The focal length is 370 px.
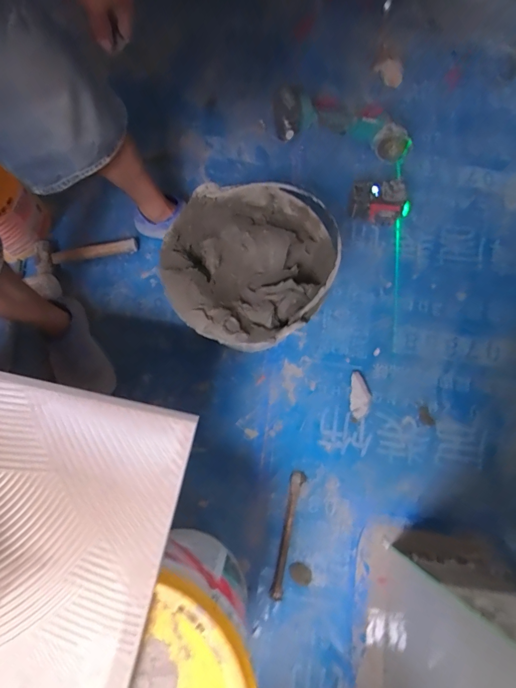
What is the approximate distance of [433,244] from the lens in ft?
3.198

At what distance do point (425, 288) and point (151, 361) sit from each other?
690mm

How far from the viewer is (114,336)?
2.853 ft

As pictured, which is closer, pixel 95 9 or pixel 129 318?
pixel 95 9

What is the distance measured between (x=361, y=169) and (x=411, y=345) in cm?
45.9

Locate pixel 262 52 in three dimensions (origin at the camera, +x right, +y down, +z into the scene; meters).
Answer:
(0.012, -0.791, 0.994)

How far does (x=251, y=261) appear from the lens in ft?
2.270

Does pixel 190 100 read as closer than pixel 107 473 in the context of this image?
No

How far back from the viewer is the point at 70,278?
0.912m

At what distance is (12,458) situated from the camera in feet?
1.554

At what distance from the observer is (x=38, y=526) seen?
45.5 cm

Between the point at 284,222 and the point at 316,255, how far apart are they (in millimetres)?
90

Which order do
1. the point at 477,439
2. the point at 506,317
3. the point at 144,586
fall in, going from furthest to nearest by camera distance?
the point at 506,317 > the point at 477,439 > the point at 144,586

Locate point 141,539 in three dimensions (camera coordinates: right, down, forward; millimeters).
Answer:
(-143, 240, 449)

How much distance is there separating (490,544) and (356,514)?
27.1cm

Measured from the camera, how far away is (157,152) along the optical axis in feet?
3.347

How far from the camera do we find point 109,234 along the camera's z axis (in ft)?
3.112

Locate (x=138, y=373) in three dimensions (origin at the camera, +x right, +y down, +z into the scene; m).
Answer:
(-0.278, 0.069, 0.854)

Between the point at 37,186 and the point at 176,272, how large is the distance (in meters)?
0.272

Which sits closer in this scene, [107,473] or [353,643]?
[107,473]

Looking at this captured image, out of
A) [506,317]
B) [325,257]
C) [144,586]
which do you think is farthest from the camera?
[506,317]

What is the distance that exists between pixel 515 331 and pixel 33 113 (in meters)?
1.051

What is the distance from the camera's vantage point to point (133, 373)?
0.853 m
